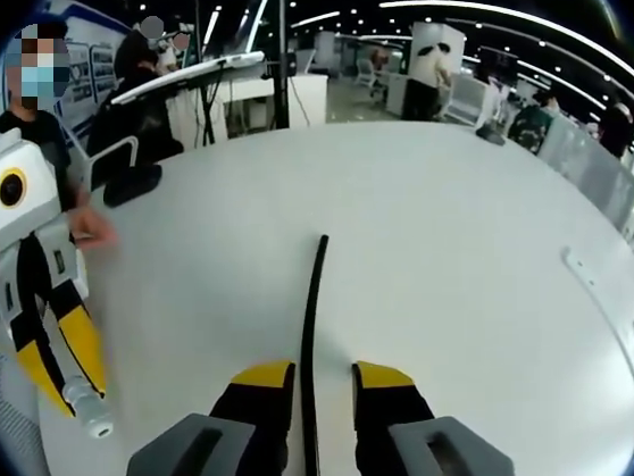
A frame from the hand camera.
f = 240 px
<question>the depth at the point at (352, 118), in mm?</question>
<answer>3139</answer>
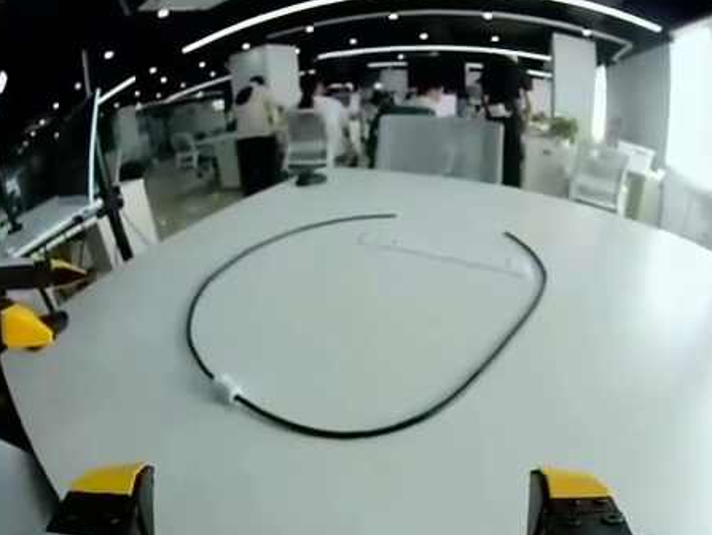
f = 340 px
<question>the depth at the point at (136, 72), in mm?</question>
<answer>4129</answer>
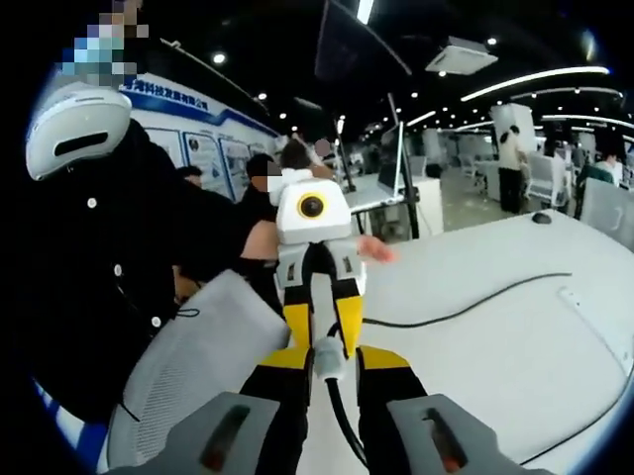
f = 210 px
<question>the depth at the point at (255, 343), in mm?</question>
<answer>350</answer>
